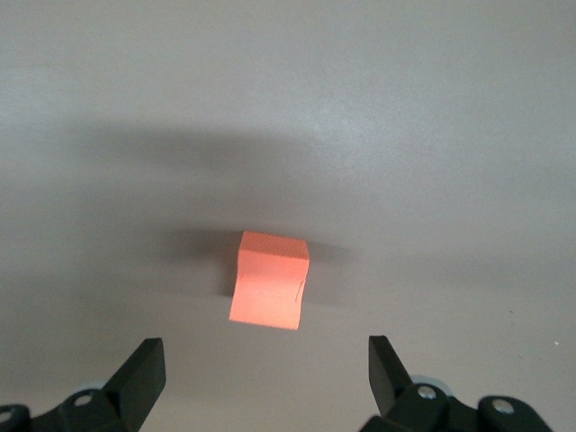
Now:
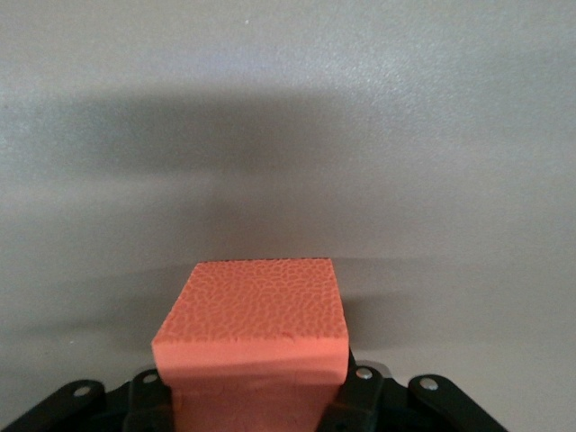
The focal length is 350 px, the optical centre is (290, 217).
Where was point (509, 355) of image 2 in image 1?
[384, 292]
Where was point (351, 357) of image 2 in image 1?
on the gripper
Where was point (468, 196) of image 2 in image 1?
[373, 215]
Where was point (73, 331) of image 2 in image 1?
[187, 247]
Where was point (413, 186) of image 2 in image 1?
[351, 207]
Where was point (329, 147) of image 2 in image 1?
[320, 185]
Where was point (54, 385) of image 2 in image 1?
[166, 275]
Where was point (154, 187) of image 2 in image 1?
[244, 188]
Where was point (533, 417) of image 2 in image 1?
[393, 326]
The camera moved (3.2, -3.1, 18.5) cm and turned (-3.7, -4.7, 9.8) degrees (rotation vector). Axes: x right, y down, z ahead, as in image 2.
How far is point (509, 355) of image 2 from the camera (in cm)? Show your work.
In image 1: (384, 292)
Lens distortion: small
With the camera's turn undone = (384, 292) rotated by (3.7, 4.7, -9.8) degrees = (424, 251)
Parallax in y = 251 - 355 = -104 px
Pixels from centre = 251 - 217 = 34 px
Depth = (focal length * move down - pixels from centre * move ahead) / parallax = (350 * (-3.1) - 34 * 18.5) / (-104) = (-1085 - 629) / (-104) = -1714 / (-104) = 16.5 cm
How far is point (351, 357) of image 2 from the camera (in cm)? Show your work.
In image 1: it moves with the camera, so can't triangulate
Depth: about 12.9 cm
